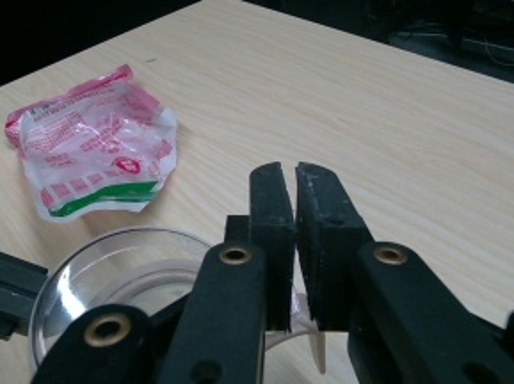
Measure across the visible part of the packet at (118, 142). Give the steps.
Physical size ≈ 14.0 cm
Edge pixels: (28, 181), (174, 119)
Apparent size = √((174 - 28)² + (181 - 119)²) = 159 px
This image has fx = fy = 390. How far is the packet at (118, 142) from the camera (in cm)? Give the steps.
Depth = focal length · physical size / apparent size = 390 · 14.0 / 159 = 34.3 cm
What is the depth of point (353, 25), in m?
1.59
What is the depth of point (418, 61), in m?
0.47
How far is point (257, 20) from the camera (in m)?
0.59
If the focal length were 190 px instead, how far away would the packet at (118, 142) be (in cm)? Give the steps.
Depth = focal length · physical size / apparent size = 190 · 14.0 / 159 = 16.7 cm
